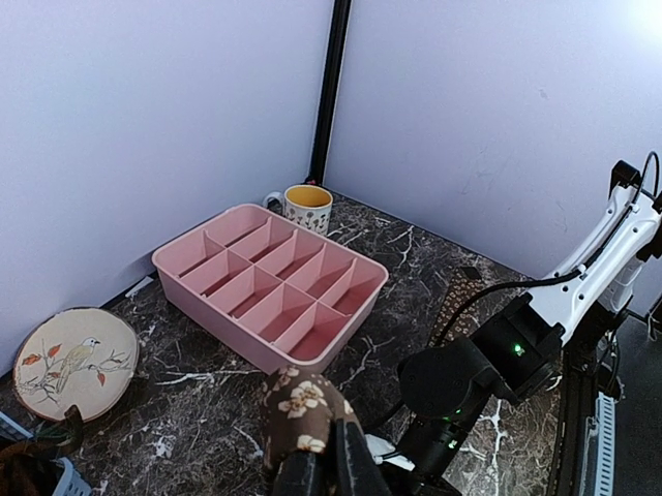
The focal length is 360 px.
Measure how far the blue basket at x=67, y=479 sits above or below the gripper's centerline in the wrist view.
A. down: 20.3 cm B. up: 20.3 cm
A
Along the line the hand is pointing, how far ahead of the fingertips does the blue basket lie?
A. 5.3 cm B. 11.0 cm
A
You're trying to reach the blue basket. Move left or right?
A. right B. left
B
